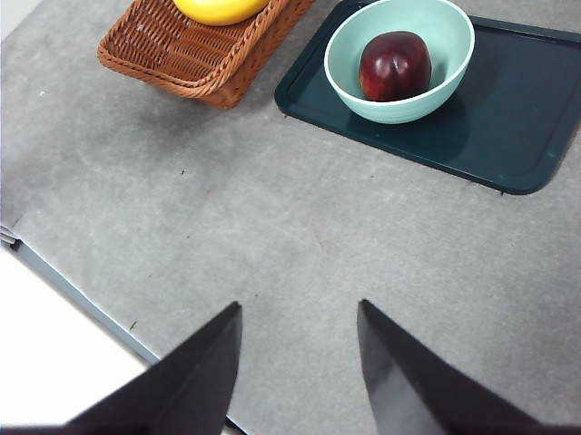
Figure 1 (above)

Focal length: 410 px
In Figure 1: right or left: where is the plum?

right

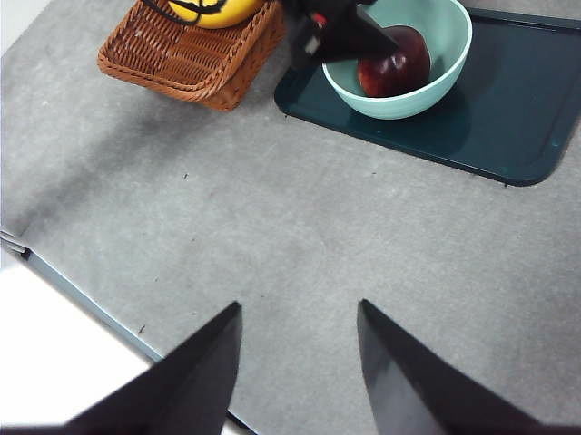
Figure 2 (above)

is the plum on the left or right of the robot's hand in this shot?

right

